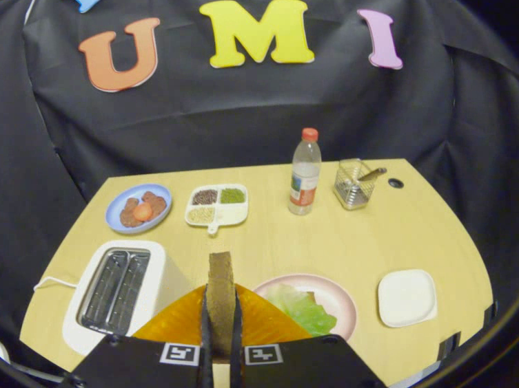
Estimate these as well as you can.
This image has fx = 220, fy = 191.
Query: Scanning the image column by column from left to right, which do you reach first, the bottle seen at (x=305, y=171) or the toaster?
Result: the toaster
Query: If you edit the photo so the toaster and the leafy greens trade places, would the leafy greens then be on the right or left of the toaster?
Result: left
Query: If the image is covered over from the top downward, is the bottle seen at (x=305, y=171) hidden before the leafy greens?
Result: yes
